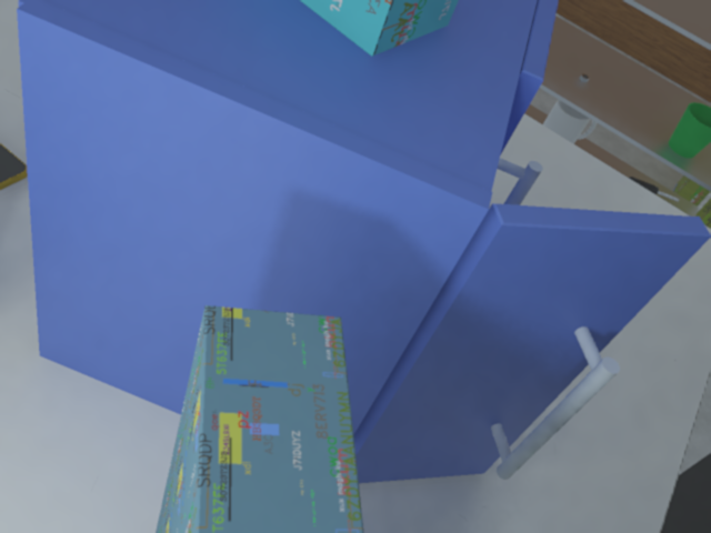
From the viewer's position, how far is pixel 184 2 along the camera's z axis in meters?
0.376

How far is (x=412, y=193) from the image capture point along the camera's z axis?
1.127ft

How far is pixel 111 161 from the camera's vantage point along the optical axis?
38.4 cm

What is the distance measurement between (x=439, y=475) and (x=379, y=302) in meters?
0.229

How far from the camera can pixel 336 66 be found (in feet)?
1.240

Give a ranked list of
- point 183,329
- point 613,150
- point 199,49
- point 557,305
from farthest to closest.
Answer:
point 613,150 > point 183,329 > point 557,305 > point 199,49

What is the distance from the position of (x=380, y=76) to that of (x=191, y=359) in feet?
0.761

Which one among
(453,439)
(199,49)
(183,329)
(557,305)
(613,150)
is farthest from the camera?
(613,150)

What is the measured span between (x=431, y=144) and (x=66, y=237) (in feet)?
0.758

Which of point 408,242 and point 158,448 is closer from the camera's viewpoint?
point 408,242

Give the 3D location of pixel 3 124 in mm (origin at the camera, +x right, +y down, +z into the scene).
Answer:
(-331, -133, 685)

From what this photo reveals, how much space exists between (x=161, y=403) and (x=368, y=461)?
0.526ft

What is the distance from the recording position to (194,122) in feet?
1.150

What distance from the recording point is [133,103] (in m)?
0.353

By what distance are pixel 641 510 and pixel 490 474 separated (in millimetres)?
137

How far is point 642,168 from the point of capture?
254.7cm

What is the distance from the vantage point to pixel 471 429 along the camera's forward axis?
20.15 inches

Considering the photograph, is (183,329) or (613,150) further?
(613,150)

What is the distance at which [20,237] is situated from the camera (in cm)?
61.0

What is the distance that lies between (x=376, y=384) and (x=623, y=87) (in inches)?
48.92

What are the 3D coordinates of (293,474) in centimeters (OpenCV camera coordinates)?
(-1.9, 6.6, 22.9)

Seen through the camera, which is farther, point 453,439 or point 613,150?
point 613,150

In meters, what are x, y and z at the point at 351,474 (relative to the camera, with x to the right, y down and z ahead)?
(-0.001, 0.067, 0.235)
